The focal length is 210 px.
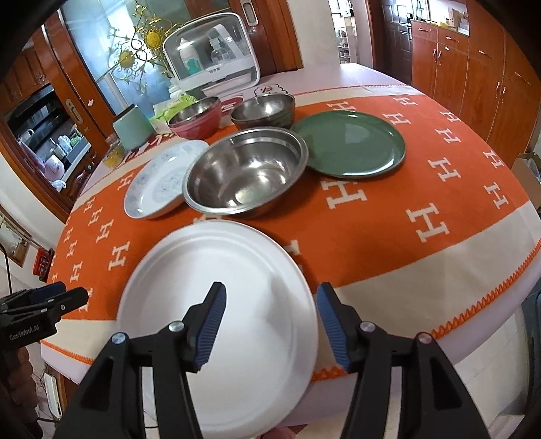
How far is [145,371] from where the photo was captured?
0.144 meters

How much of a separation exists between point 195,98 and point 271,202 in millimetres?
579

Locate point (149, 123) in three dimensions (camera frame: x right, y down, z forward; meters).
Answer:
(-0.381, -0.345, 0.499)

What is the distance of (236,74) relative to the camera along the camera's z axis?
0.478m

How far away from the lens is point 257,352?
5.82 inches

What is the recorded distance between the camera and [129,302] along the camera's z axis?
0.620 ft

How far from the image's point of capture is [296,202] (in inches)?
9.08

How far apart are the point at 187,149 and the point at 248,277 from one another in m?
0.284

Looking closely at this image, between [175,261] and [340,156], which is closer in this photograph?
[175,261]

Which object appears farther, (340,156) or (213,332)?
(340,156)

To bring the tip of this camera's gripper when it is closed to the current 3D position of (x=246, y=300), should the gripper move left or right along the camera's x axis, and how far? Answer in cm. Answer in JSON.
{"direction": "left", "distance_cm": 2.3}

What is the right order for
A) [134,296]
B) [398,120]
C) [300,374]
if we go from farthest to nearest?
1. [398,120]
2. [134,296]
3. [300,374]

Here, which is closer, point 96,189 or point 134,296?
point 134,296

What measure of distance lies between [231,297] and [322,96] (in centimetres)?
45.4

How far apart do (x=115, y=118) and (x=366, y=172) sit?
659 mm

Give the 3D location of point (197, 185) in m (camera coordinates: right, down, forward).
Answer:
(-0.091, -0.058, 0.239)

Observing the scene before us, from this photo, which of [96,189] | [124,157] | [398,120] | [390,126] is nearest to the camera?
[390,126]

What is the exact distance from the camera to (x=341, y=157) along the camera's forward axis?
0.249 meters

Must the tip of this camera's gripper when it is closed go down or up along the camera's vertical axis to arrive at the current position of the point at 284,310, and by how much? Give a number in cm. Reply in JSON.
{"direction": "down", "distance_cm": 2.6}

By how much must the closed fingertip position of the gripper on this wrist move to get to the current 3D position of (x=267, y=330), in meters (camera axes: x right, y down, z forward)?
(-0.004, 0.043, 0.026)

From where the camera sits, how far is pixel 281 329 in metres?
0.153

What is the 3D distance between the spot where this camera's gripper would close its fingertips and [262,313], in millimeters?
47

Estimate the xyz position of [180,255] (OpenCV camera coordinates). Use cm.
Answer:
(-10.1, 2.5, 21.2)

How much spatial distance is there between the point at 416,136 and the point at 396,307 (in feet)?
0.922

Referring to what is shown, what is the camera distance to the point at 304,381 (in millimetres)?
115

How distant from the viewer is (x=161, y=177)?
33.2 centimetres

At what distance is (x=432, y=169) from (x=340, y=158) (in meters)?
0.137
